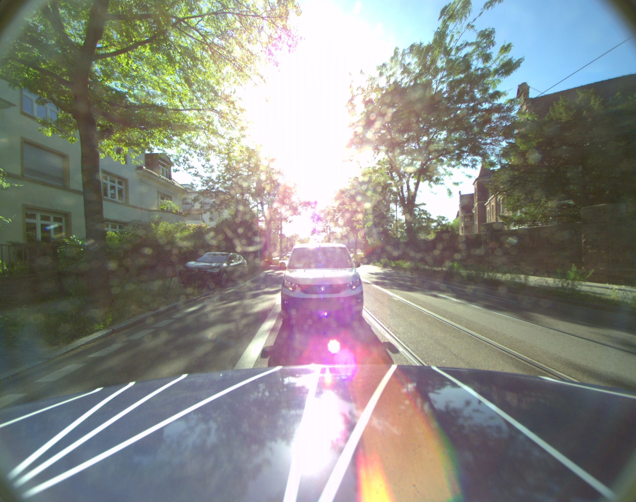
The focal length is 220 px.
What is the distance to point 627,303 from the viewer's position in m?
5.42

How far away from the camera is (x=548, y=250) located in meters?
9.67

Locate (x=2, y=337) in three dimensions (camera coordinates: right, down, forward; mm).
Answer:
(-5617, 1498, 3963)

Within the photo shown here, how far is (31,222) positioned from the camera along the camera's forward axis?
10.9m

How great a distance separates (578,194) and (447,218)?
68.8 meters

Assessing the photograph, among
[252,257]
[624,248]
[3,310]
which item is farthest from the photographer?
[252,257]

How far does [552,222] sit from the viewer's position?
17793 millimetres

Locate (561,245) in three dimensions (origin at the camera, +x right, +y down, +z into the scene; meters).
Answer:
(9.97, -0.34, 9.21)

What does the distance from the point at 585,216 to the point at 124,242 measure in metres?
19.1

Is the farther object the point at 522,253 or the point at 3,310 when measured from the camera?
the point at 522,253

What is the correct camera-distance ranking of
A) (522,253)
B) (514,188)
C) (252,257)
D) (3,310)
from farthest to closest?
1. (252,257)
2. (514,188)
3. (522,253)
4. (3,310)

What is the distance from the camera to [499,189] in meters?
15.4

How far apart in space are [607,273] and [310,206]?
3255cm

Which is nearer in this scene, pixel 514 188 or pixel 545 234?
pixel 545 234

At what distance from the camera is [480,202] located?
55.2 metres

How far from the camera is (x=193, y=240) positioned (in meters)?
21.6

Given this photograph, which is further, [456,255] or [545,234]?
[456,255]

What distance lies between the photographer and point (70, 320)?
5.17 metres

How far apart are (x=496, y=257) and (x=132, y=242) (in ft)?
61.5

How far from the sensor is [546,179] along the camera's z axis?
41.6 feet

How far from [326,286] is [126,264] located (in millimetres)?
10539

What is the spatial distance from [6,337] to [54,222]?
12297 millimetres

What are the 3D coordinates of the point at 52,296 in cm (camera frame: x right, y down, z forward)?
(-853, 139, 713)
